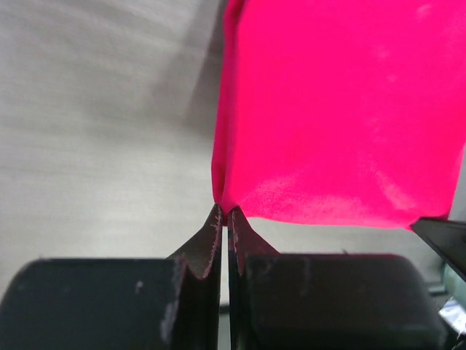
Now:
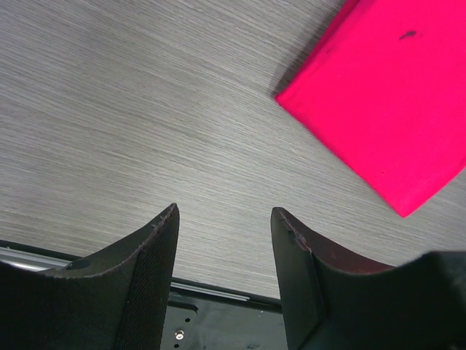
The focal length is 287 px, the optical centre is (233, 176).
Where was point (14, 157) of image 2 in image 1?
out of view
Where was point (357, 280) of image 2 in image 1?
on the gripper
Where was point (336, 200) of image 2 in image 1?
hidden
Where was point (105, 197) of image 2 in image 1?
out of view
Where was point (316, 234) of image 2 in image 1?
on the gripper
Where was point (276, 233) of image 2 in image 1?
on the gripper
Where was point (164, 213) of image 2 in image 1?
on the gripper
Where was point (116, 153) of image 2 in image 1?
out of view
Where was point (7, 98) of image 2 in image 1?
out of view
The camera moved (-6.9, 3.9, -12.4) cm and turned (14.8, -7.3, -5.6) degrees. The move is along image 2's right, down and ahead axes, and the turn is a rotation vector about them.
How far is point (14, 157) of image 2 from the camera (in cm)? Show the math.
In image 1: out of view, so can't triangulate
Estimated depth ≈ 25.5 cm
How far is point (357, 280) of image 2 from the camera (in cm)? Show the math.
In image 1: it moves with the camera, so can't triangulate
Estimated depth ≈ 5.1 cm
